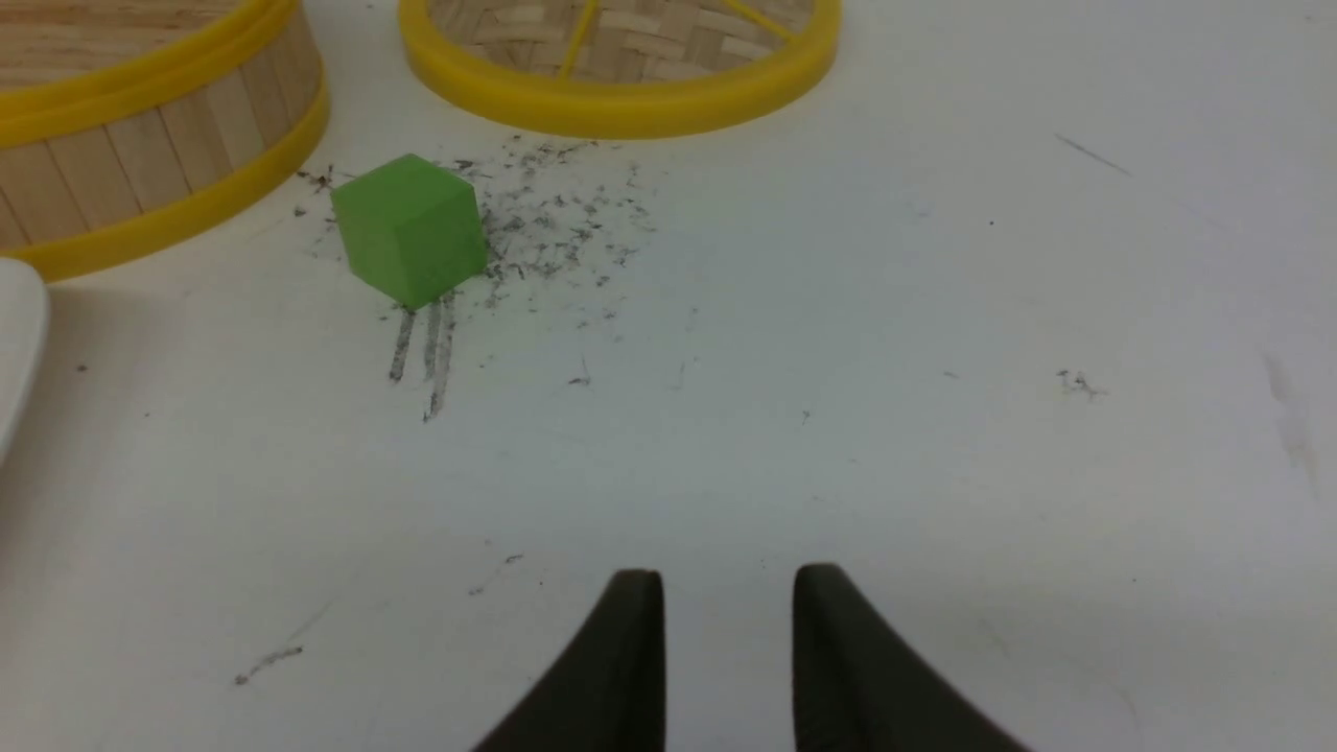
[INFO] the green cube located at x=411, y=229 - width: 5 cm
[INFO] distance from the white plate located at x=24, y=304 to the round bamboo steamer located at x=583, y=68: 23 cm
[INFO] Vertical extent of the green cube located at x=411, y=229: 4 cm
